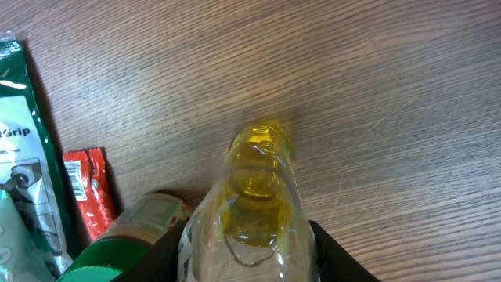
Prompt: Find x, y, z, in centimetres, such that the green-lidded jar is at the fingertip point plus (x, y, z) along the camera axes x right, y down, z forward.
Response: -6.6, 1.8, 7.1

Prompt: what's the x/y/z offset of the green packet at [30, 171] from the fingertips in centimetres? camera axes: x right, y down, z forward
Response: -17.1, -1.0, 10.3

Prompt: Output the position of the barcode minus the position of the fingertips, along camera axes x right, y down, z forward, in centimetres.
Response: -14.0, -1.5, 10.6

